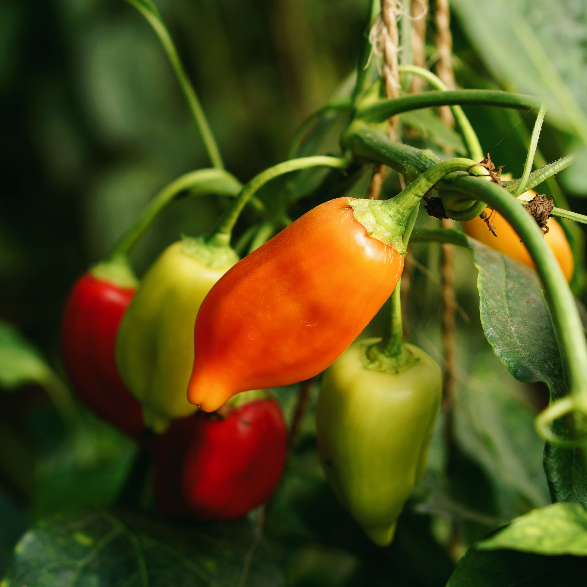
If I'm looking through this camera, how far away is the green stem at pixel (255,185), in millimeters?
307

Which is more close to camera, the spot at pixel (509,55) or the green pepper at pixel (376,432)?
spot at pixel (509,55)

what's the real distance the spot at pixel (509,55) to the green stem at pixel (255,185)
Measure in millimeters.
130

